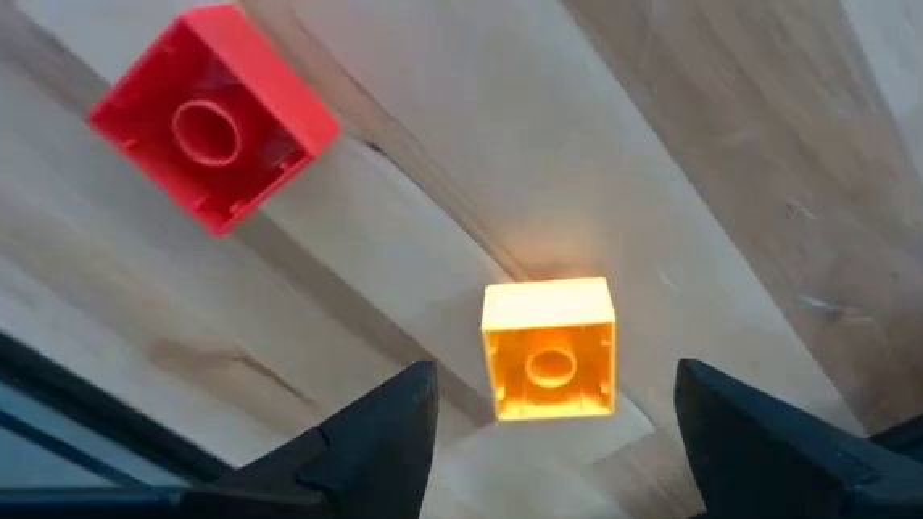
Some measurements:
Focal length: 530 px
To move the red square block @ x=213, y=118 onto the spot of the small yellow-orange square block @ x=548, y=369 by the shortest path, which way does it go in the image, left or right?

right

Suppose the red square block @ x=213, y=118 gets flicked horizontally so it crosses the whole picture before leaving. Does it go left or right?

right

